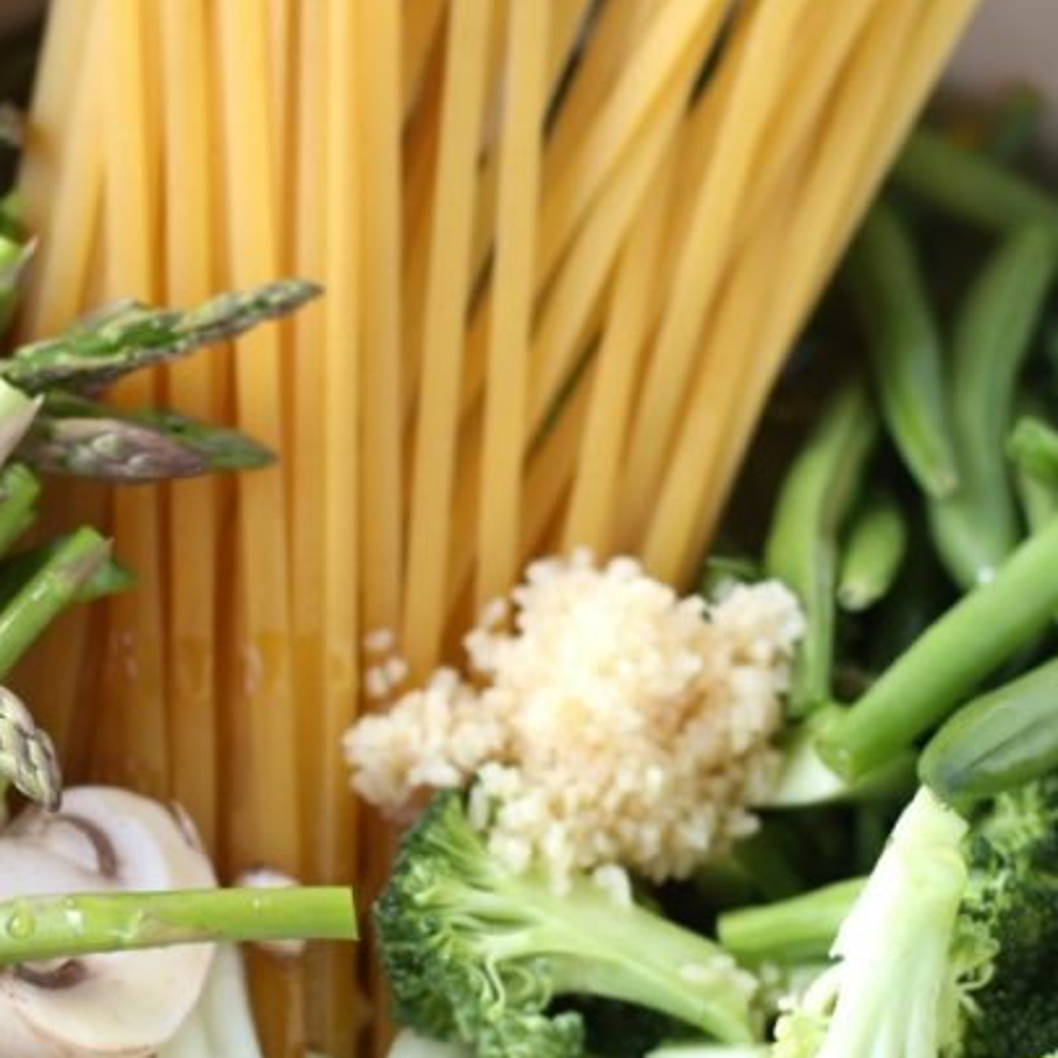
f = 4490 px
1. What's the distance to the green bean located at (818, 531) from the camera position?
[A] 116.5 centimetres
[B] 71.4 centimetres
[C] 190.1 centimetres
B
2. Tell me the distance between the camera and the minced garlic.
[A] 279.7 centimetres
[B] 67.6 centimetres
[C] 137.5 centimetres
B
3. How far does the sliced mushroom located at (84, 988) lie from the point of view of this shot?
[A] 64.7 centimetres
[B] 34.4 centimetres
A
